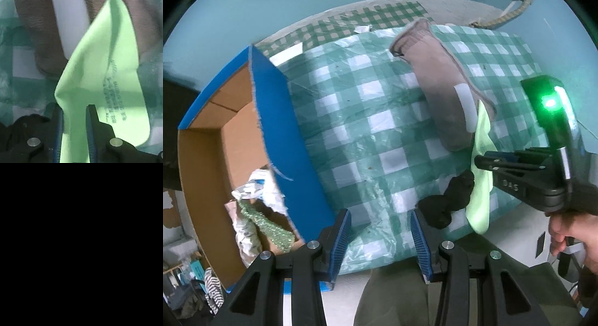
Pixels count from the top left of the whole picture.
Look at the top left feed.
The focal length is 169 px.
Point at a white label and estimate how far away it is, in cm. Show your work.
Location: (65, 0)
Opposite edges: (54, 10), (85, 2)
Apparent size = sqrt((85 - 54)^2 + (10 - 2)^2) = 32 px
Physical size ≈ 1.9 cm
Distance from the camera = focal length * physical size / apparent size = 169 * 1.9 / 32 = 10.0 cm
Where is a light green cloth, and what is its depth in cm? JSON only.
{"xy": [102, 65], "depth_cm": 11.6}
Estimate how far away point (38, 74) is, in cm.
15.1
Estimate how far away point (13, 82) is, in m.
0.16
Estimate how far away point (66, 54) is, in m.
0.11
